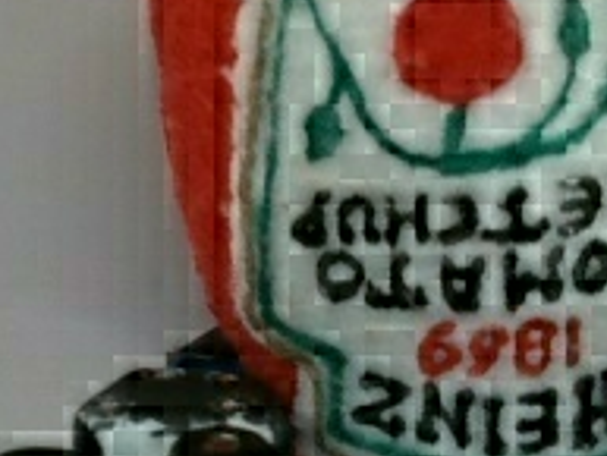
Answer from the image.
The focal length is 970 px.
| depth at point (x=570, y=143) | 13 cm |
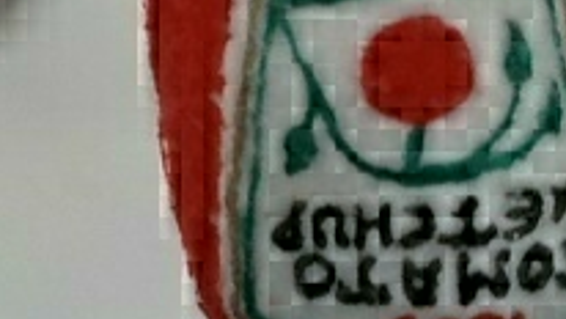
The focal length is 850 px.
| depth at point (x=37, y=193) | 36 cm |
